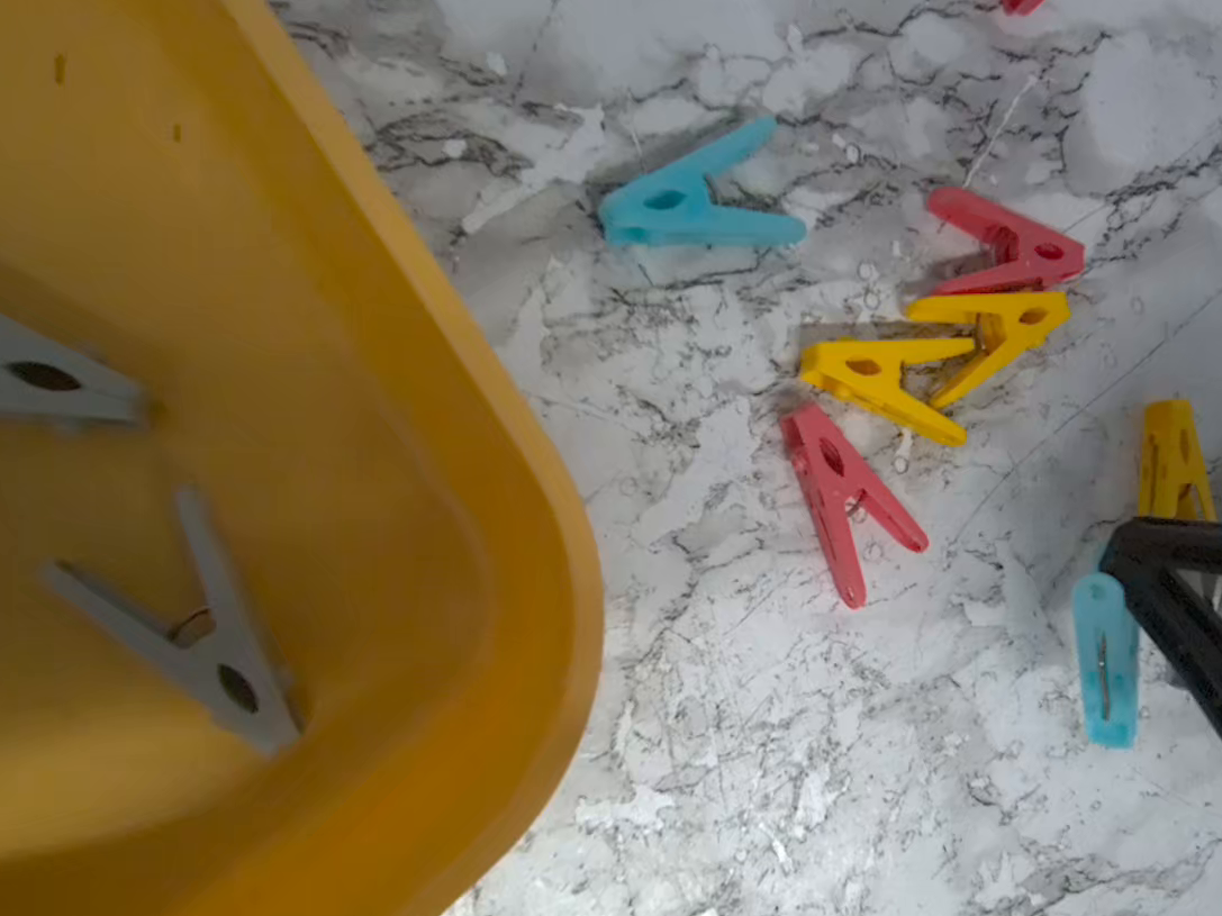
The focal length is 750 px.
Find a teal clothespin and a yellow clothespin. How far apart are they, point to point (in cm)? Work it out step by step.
Teal clothespin: at (1110, 633), depth ~ 21.2 cm
Yellow clothespin: at (854, 370), depth ~ 21.5 cm
Gap in the image plane ~ 10.0 cm
Depth gap = 21.5 - 21.2 = 0.3 cm
Straight-line distance = sqrt(gap in the image plane**2 + depth gap**2) = sqrt(10.0**2 + 0.3**2) = 10.0 cm
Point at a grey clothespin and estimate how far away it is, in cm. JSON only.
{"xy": [218, 665], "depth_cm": 15.5}
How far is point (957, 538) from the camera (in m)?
0.23
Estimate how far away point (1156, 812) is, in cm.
26.5
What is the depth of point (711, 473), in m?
0.20
